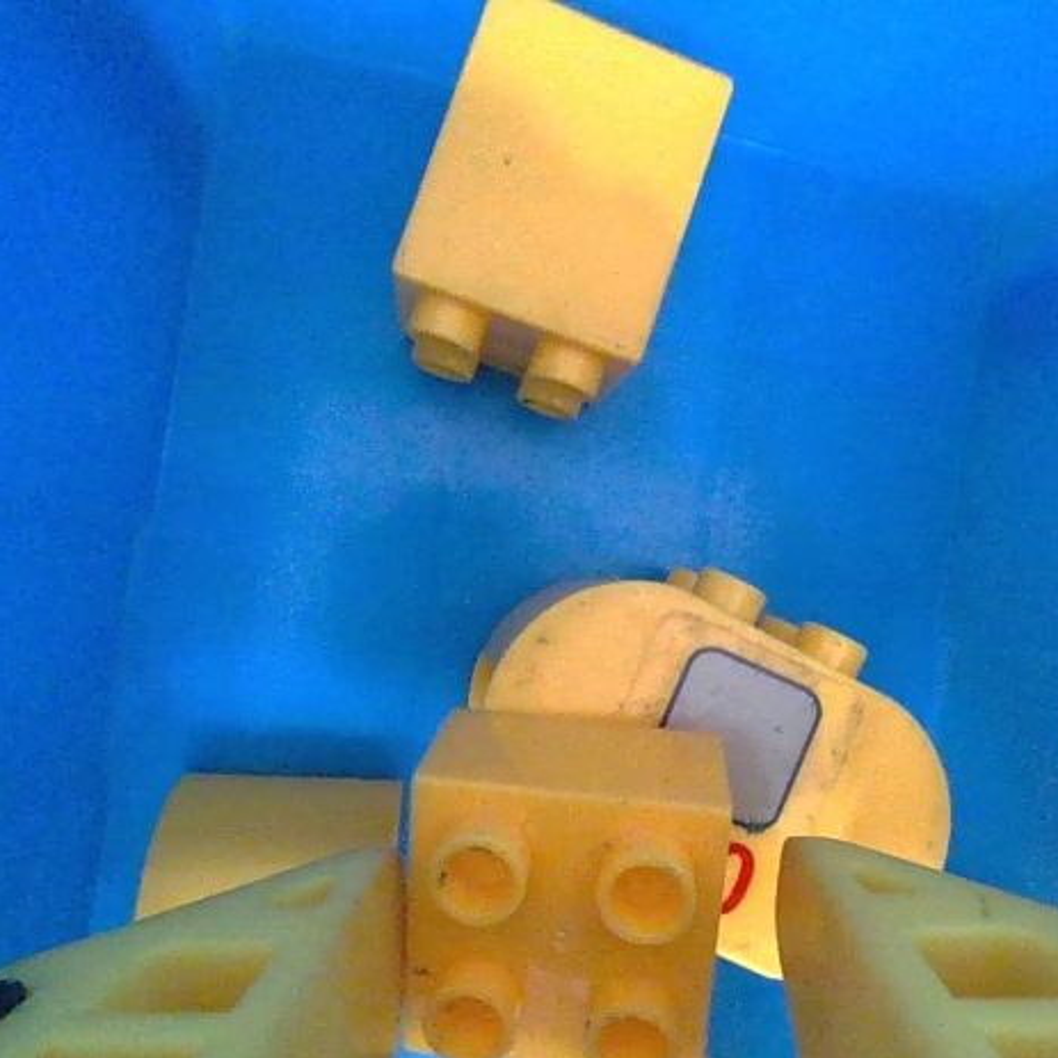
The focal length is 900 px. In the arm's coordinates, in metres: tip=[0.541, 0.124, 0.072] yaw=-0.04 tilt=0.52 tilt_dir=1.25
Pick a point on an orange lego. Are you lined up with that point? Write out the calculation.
Orange lego: pixel (570, 839)
Where the gripper would land: (595, 887)
Error right in the picture ≈ -0.004 m
Error up in the picture ≈ 0.008 m
Picture right, in the arm's axes = (cos(yaw), sin(yaw)) = (cos(-0.04), sin(-0.04)) = (0.999, -0.040)
Picture up, in the arm's axes = (-sin(yaw), cos(yaw)) = (0.040, 0.999)
Move = error right · picture right + error up · picture up = -0.004 · (0.999, -0.040) + 0.008 · (0.040, 0.999) = (-0.004, 0.008) m
New position = tip + move = (0.541, 0.124) + (-0.004, 0.008) = (0.537, 0.132) m
Distance to move = √((-0.004)² + 0.008²) = 0.009 m
Lined up (within 0.02 m)? 0.009 < 0.02, so yes
